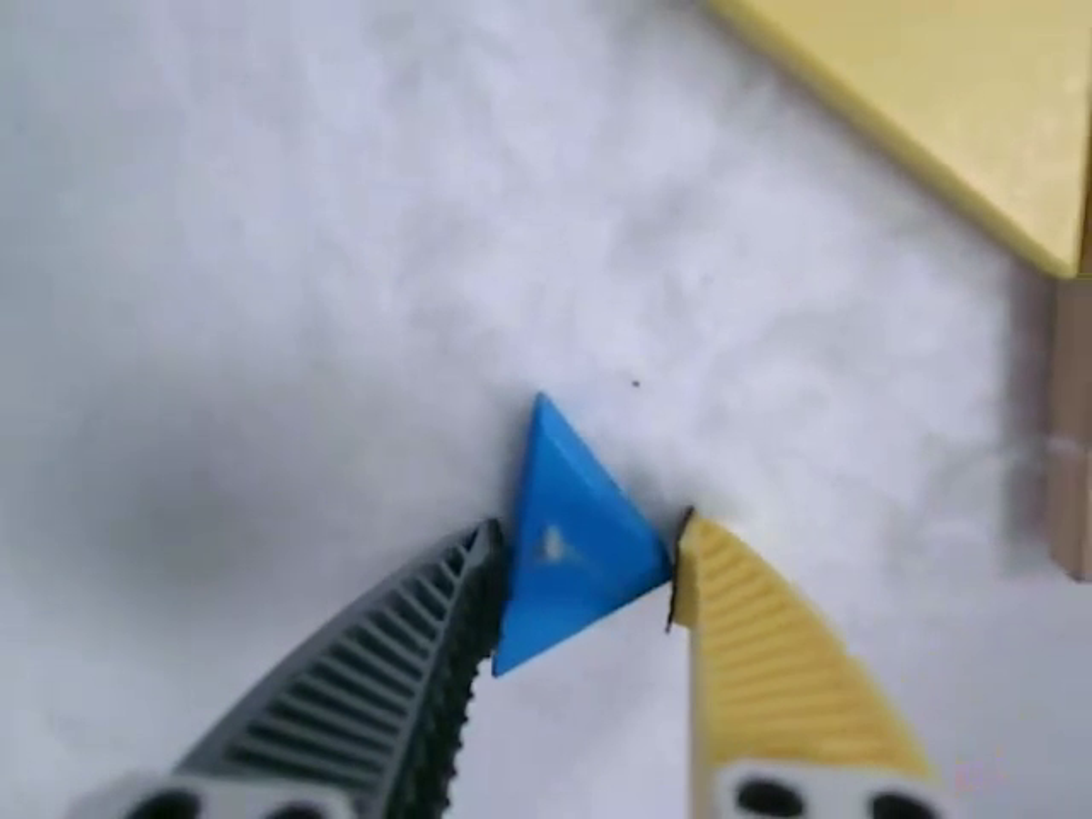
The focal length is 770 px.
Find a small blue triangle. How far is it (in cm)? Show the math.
Pixel: (570, 541)
Edges: (511, 534), (669, 556)
Size in the image = sqrt((669 - 511)**2 + (556 - 534)**2) = 160 px
True size ~ 2.4 cm
Distance from the camera = focal length * true size / size in the image = 770 * 2.4 / 160 = 11.6 cm
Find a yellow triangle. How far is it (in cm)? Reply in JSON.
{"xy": [937, 103], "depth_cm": 8.7}
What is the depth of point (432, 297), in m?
0.106
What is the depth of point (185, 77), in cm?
9.4
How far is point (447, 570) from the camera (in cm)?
10.9
